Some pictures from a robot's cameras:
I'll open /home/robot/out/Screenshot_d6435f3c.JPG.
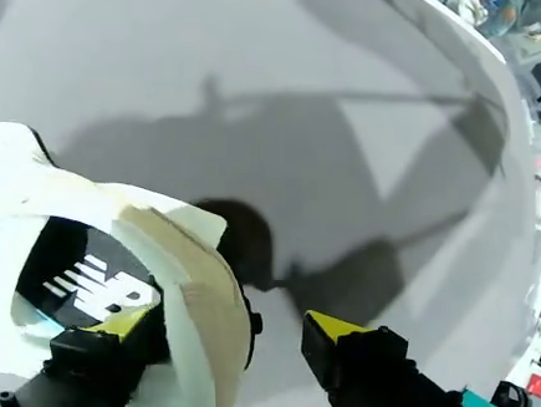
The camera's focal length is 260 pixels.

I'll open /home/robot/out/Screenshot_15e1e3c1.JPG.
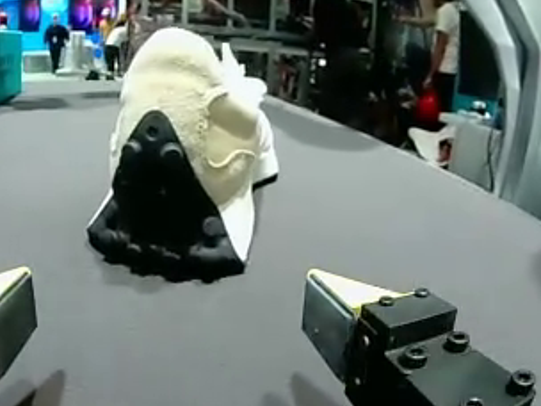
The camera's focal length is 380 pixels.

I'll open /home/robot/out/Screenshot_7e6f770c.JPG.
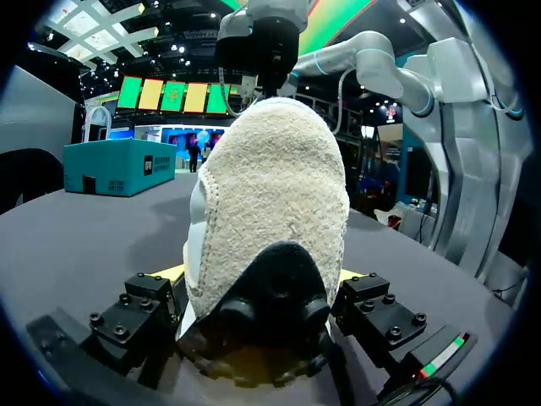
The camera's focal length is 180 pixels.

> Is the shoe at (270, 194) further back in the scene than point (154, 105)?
no
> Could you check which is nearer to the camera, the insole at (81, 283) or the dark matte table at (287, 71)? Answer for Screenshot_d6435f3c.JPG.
insole
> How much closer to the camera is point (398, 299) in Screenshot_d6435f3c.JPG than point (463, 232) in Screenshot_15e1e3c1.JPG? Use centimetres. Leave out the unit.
7.0
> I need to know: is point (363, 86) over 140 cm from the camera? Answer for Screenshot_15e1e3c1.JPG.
yes
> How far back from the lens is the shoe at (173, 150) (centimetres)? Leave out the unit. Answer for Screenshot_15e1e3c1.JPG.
15.8
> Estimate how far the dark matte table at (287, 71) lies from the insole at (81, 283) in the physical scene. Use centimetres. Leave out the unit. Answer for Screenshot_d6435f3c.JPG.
20.2
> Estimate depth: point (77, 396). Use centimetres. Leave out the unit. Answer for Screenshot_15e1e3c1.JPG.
11.0
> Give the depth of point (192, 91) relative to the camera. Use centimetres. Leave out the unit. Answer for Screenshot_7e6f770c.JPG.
437.4
